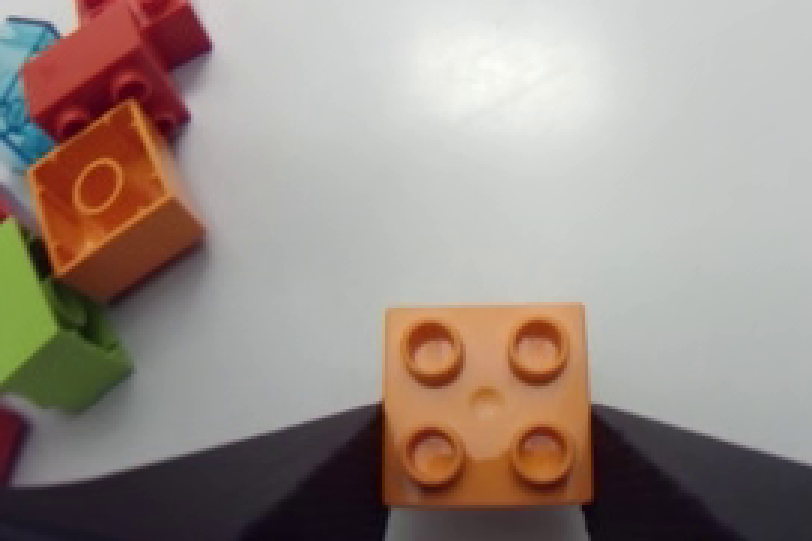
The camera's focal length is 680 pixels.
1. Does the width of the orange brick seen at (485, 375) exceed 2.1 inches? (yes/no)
no
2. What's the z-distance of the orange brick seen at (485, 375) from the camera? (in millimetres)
about 101 millimetres
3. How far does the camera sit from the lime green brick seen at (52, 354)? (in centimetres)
about 11.0 centimetres
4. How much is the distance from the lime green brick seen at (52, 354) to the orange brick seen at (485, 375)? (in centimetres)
about 8.4 centimetres
